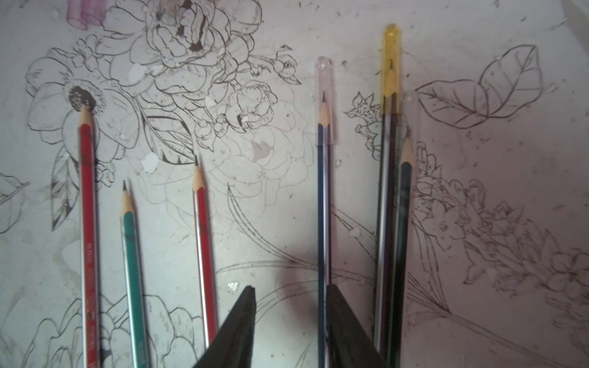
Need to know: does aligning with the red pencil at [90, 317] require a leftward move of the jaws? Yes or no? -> yes
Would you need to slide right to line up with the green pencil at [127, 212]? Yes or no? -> no
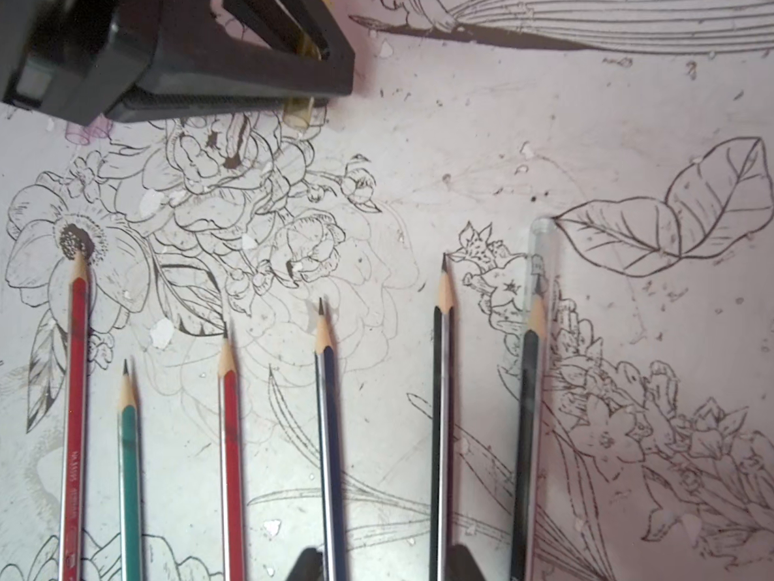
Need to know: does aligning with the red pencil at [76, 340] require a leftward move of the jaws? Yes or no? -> yes
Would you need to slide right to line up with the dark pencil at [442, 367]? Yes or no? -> yes
